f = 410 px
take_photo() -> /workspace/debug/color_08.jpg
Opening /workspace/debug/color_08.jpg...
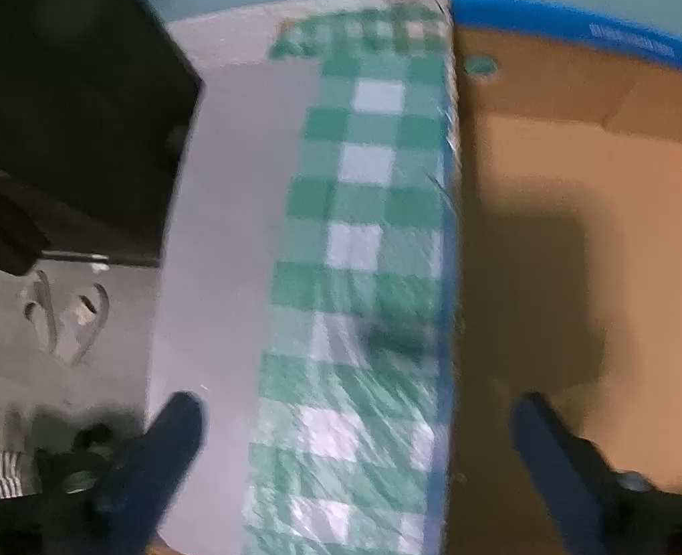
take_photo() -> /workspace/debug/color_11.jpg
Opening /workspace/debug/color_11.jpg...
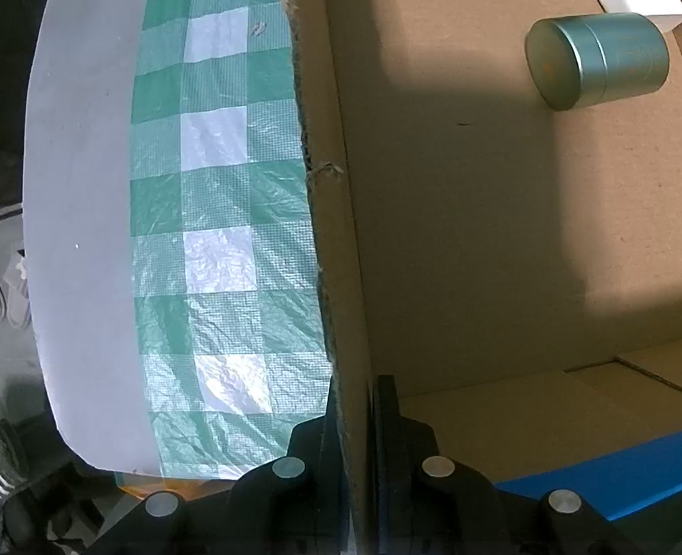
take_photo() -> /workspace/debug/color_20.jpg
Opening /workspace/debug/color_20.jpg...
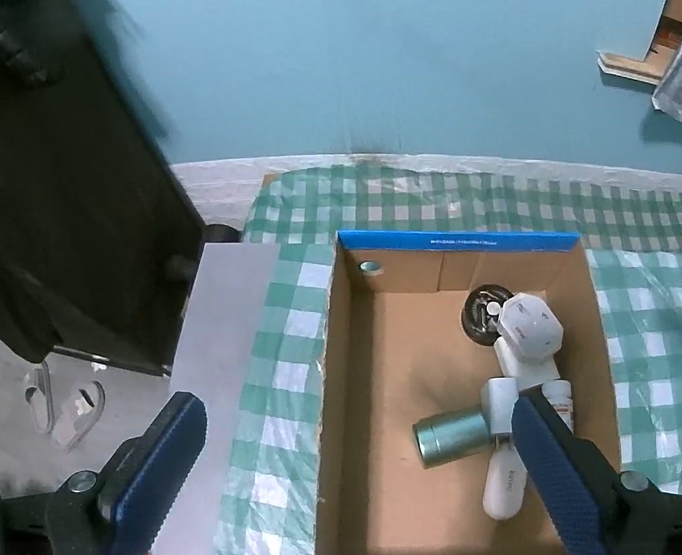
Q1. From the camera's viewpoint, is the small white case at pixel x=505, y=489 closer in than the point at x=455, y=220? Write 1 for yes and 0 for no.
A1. 1

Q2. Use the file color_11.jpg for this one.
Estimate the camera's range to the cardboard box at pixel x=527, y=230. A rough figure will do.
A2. The camera sees the cardboard box at pixel x=527, y=230 at a depth of 17 cm.

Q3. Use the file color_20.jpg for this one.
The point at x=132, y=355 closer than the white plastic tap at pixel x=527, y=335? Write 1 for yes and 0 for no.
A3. 0

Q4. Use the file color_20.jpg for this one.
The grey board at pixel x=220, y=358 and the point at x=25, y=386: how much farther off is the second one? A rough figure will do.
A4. Taking the grey board at pixel x=220, y=358 as the reference, the point at x=25, y=386 is farther away by 71 cm.

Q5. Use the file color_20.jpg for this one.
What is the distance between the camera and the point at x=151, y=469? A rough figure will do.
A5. The photo places the point at x=151, y=469 at a depth of 8 cm.

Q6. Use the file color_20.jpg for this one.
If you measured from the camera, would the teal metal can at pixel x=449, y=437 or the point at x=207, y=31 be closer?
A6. The teal metal can at pixel x=449, y=437 and the point at x=207, y=31 differ in depth, and the closer of them is the teal metal can at pixel x=449, y=437.

